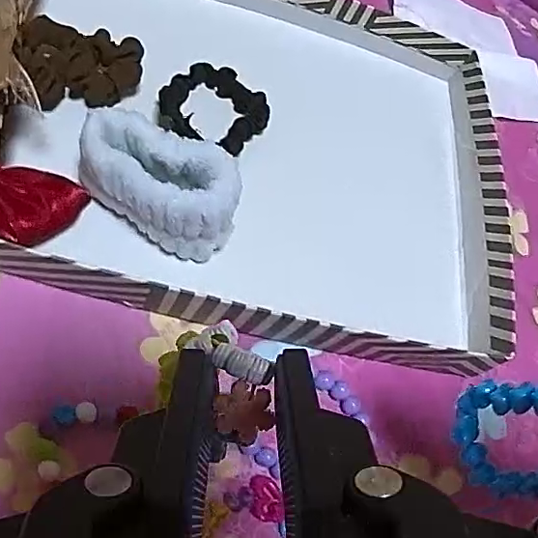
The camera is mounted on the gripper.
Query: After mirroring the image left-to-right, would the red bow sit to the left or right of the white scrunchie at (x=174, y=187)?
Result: Right
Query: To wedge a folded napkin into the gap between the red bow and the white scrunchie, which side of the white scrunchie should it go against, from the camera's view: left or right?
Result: Left
